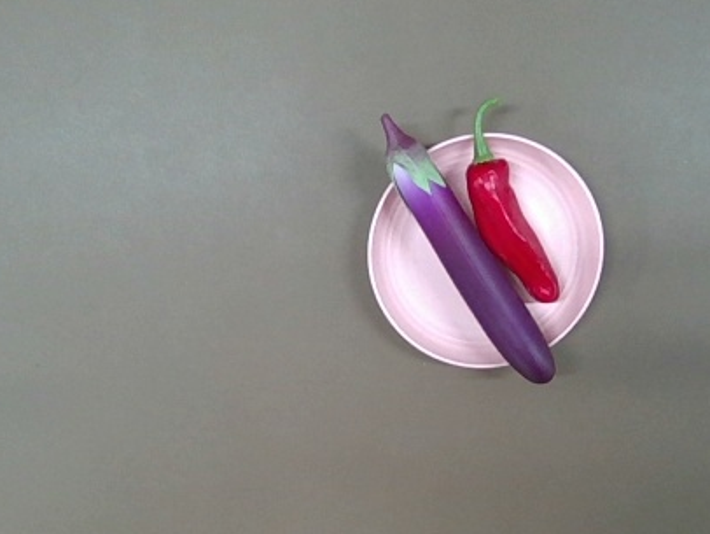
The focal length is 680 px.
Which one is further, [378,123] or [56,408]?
[56,408]

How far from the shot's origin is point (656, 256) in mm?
597

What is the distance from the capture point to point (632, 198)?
1.945 ft

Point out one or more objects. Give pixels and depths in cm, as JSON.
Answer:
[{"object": "pink plate", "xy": [576, 235], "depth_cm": 58.8}]

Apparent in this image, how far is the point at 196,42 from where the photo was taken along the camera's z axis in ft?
1.965

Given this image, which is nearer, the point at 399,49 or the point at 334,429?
the point at 399,49

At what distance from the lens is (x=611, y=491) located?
62.3cm

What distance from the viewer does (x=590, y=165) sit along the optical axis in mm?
592

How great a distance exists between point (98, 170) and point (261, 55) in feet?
0.582

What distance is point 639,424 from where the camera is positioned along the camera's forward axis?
2.015ft

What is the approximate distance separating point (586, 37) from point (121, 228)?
1.429 feet

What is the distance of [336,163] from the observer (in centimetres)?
60.4

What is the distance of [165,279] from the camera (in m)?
0.624

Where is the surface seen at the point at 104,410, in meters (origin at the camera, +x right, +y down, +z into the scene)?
(-0.241, 0.138, 0.642)

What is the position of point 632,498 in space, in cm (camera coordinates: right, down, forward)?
(26.4, 21.9, 62.2)

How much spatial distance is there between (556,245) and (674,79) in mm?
167

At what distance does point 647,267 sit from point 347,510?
0.358 meters
